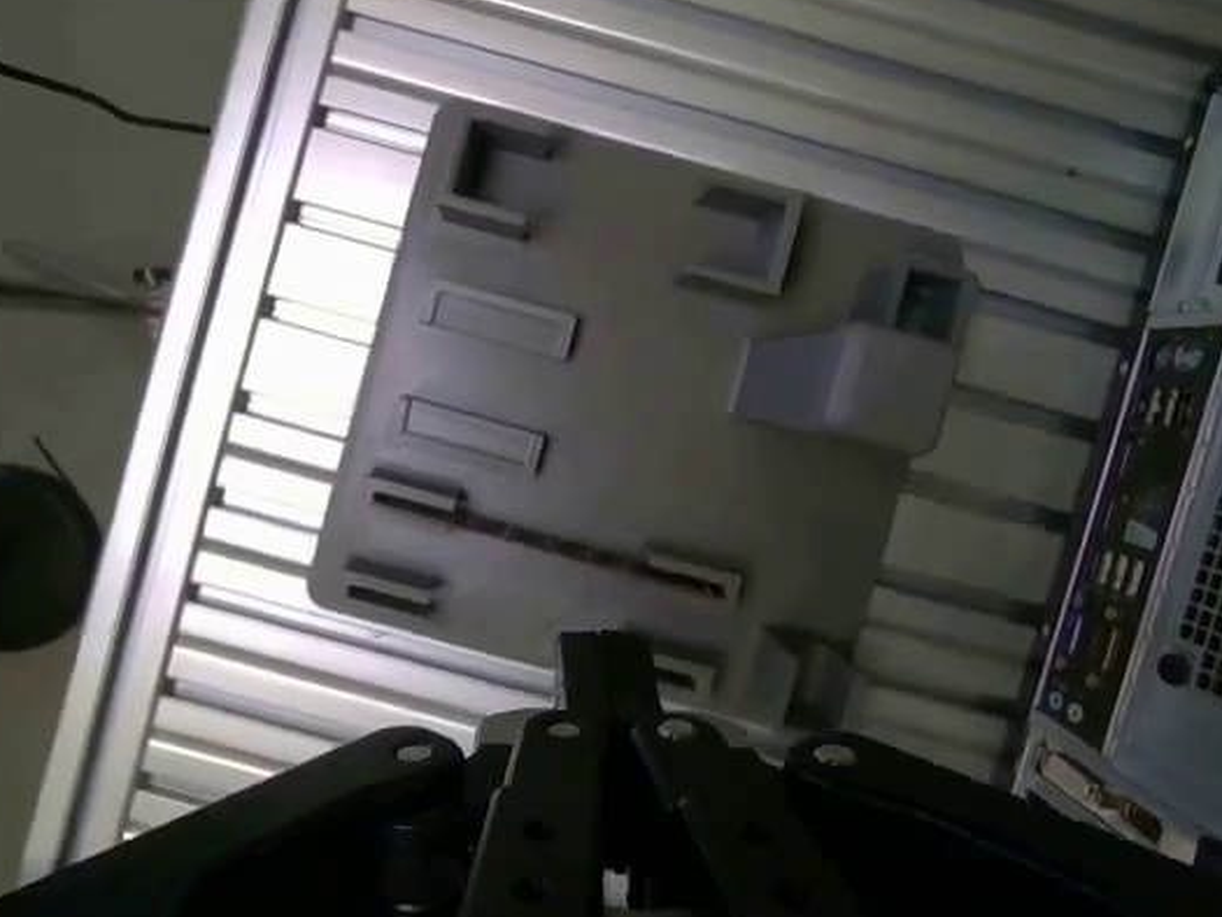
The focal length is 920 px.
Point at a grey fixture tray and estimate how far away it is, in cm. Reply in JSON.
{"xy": [634, 420], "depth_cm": 36.1}
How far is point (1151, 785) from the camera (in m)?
0.29
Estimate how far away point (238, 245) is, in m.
0.37
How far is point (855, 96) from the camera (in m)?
0.37
